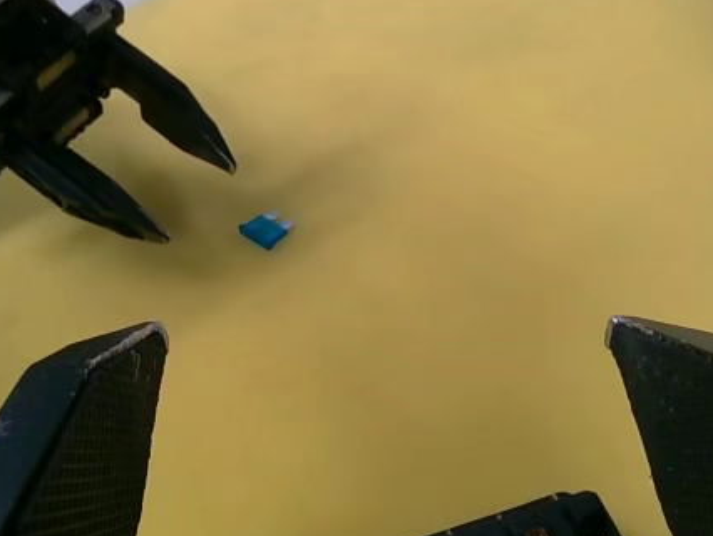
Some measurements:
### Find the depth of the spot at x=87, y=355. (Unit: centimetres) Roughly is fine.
8 centimetres or so.

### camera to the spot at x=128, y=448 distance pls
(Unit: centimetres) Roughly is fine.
I'd say 8 centimetres.

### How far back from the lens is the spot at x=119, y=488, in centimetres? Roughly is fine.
The camera is 8 centimetres from the spot at x=119, y=488.

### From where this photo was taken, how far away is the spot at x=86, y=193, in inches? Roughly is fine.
It's roughly 10 inches from the lens.

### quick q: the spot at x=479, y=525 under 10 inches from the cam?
yes

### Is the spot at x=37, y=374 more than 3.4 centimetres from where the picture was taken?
yes

